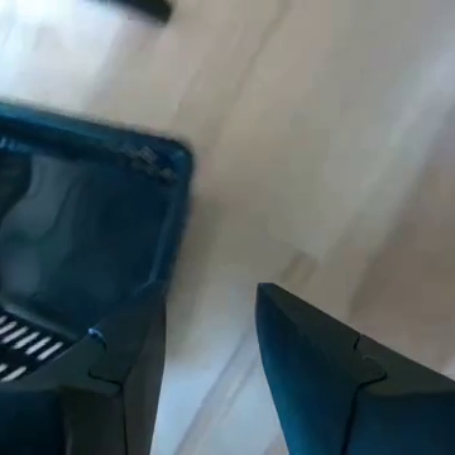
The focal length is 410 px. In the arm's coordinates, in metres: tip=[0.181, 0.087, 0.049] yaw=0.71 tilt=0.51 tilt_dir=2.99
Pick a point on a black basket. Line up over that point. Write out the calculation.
Black basket: at (14, 204)
Spot straight below the gripper: (260, 280)
Offset right in the image ≈ -0.125 m
Offset up in the image ≈ 0.037 m
Image right, in the arm's axes = (cos(yaw), sin(yaw)) = (cos(0.71), sin(0.71)) = (0.758, 0.652)
Image up, in the arm's axes = (-sin(yaw), cos(yaw)) = (-0.652, 0.758)
Move = offset right * image right + offset up * image up = -0.125 * (0.758, 0.652) + 0.037 * (-0.652, 0.758) = (-0.119, -0.053) m
New position = tip + move = (0.181, 0.087) + (-0.119, -0.053) = (0.062, 0.034) m
Distance to move = sqrt((-0.119)^2 + (-0.053)^2) = 0.130 m
Lined up before the move (within 0.02 m)? 0.130 >= 0.02, so no
